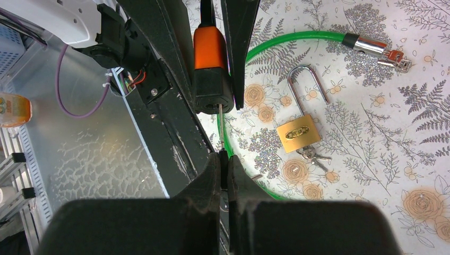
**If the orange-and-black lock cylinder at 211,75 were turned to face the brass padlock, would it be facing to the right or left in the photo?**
right

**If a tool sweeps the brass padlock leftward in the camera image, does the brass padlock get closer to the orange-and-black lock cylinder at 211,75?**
yes

